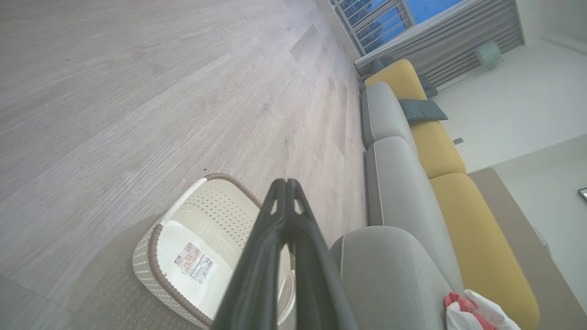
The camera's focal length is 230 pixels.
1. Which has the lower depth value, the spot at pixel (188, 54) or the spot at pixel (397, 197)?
spot at pixel (188, 54)
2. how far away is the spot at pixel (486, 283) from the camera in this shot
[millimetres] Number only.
1258
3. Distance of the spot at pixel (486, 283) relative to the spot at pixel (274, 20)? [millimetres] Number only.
2134
